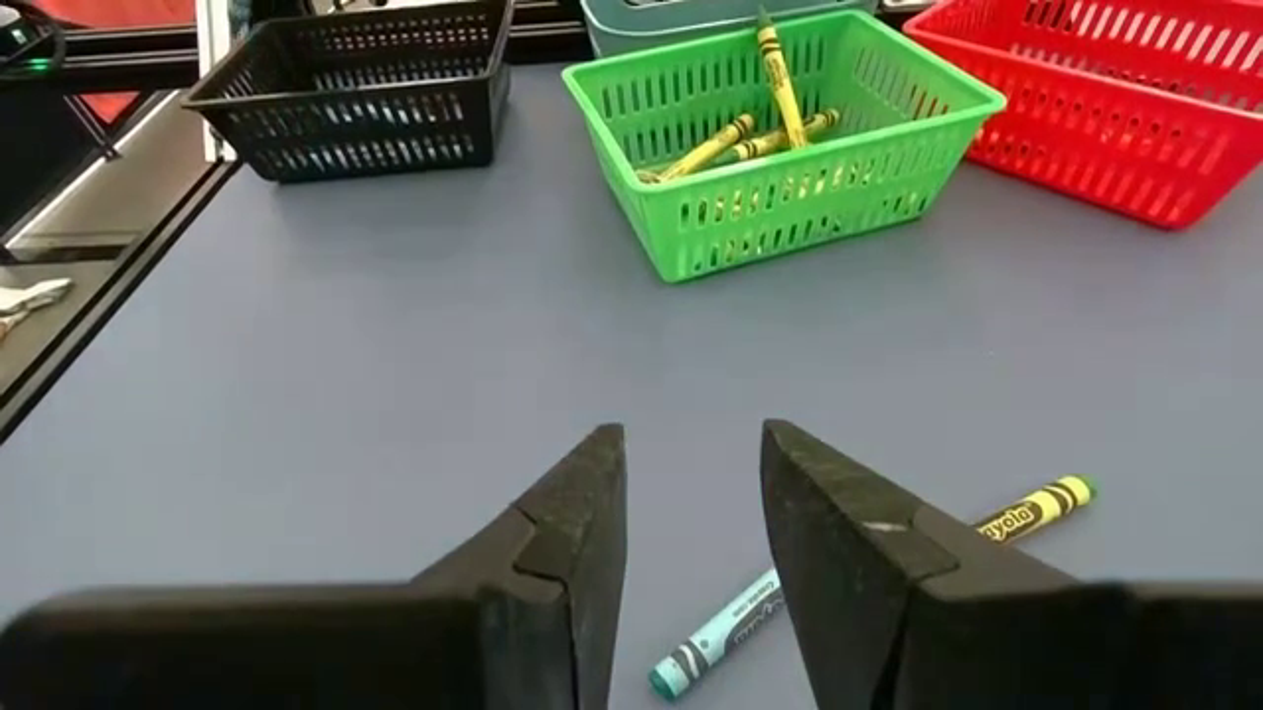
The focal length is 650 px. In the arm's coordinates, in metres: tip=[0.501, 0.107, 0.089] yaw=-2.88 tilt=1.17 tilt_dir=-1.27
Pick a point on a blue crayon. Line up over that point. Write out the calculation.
Blue crayon: at (721, 636)
Where the gripper would land: (700, 653)
Error right in the image ≈ 0.005 m
Error up in the image ≈ 0.004 m
Image right, in the arm's axes = (cos(yaw), sin(yaw)) = (cos(-2.88), sin(-2.88)) = (-0.966, -0.259)
Image up, in the arm's axes = (-sin(yaw), cos(yaw)) = (0.259, -0.966)
Move = error right × image right + error up × image up = 0.005 × (-0.966, -0.259) + 0.004 × (0.259, -0.966) = (-0.004, -0.005) m
Goal = tip + move = (0.501, 0.107) + (-0.004, -0.005) = (0.497, 0.102) m
Length of the move = √((-0.004)² + (-0.005)²) = 0.006 m
Lined up already (within 0.02 m)? 0.006 < 0.02, so yes
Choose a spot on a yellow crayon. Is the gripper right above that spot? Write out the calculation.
Yellow crayon: at (1027, 515)
Where the gripper would land: (700, 653)
Error right in the image ≈ 0.095 m
Error up in the image ≈ 0.034 m
Image right, in the arm's axes = (cos(yaw), sin(yaw)) = (cos(-2.88), sin(-2.88)) = (-0.966, -0.259)
Image up, in the arm's axes = (-sin(yaw), cos(yaw)) = (0.259, -0.966)
Move = error right × image right + error up × image up = 0.095 × (-0.966, -0.259) + 0.034 × (0.259, -0.966) = (-0.083, -0.057) m
Goal = tip + move = (0.501, 0.107) + (-0.083, -0.057) = (0.418, 0.050) m
Length of the move = √((-0.083)² + (-0.057)²) = 0.101 m
Lined up (within 0.02 m)? 0.101 ≥ 0.02, so no
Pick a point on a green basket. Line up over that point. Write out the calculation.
Green basket: at (792, 119)
Where the gripper would land: (700, 653)
Error right in the image ≈ 0.060 m
Error up in the image ≈ 0.224 m
Image right, in the arm's axes = (cos(yaw), sin(yaw)) = (cos(-2.88), sin(-2.88)) = (-0.966, -0.259)
Image up, in the arm's axes = (-sin(yaw), cos(yaw)) = (0.259, -0.966)
Move = error right × image right + error up × image up = 0.060 × (-0.966, -0.259) + 0.224 × (0.259, -0.966) = (0.000, -0.232) m
Goal = tip + move = (0.501, 0.107) + (0.000, -0.232) = (0.501, -0.125) m
Length of the move = √(0.000² + (-0.232)²) = 0.232 m
Lined up already (within 0.02 m)? 0.232 ≥ 0.02, so no
